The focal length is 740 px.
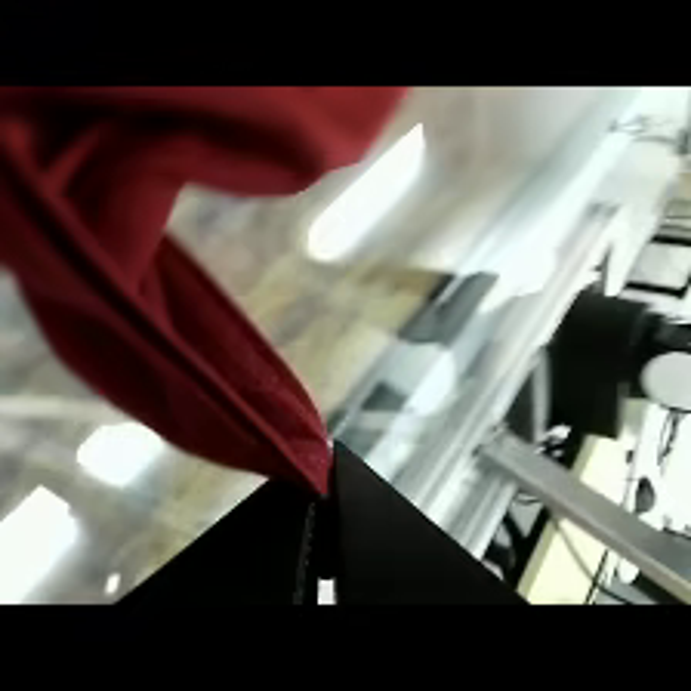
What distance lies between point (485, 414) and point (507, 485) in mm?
142

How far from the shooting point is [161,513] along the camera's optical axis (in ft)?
1.147

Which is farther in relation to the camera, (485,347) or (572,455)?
(572,455)

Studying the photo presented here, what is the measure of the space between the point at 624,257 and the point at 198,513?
0.761 meters

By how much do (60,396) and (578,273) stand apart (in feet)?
1.905

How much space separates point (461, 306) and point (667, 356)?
0.220 metres

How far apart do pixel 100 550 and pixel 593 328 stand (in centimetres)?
51.7

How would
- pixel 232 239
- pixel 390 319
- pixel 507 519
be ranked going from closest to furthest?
pixel 232 239 < pixel 390 319 < pixel 507 519

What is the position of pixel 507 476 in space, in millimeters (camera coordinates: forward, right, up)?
(605, 151, -98)

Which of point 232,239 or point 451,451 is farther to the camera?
point 451,451

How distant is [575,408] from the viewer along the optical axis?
73.3cm

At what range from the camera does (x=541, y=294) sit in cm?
70.0

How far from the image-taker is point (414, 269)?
50.9cm

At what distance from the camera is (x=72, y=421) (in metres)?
0.296

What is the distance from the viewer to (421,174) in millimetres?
472

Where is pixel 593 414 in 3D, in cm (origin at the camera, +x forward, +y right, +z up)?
(72.2, 26.5, -5.6)

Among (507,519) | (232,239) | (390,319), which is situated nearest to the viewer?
(232,239)

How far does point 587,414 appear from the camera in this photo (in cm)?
72.7

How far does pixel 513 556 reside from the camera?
82.6cm

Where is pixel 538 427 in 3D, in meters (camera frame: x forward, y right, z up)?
(0.744, 0.217, -0.070)

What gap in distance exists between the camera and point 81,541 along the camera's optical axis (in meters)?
0.315

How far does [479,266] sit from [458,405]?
0.113 metres
